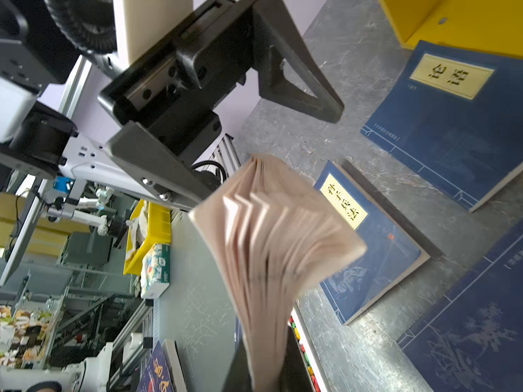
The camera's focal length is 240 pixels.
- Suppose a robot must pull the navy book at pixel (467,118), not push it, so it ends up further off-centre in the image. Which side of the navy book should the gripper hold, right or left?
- right
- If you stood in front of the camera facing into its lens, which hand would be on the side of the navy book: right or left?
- left
